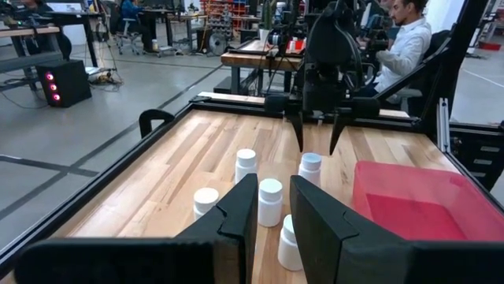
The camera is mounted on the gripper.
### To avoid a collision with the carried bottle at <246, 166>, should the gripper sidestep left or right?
Right.

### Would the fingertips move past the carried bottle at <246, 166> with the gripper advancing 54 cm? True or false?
True.

